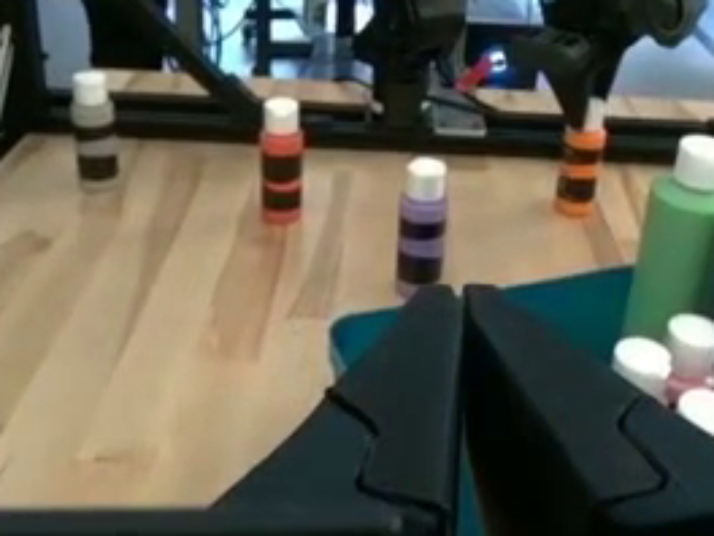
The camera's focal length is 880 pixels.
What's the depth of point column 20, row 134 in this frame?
The camera is 83 cm from point column 20, row 134.

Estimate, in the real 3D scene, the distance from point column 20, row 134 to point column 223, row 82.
I get 20 cm.

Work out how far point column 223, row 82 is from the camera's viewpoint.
82 cm from the camera.

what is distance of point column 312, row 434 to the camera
I'd estimate 7 cm.

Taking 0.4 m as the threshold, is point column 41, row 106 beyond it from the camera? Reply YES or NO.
YES

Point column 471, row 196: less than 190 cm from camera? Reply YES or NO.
YES

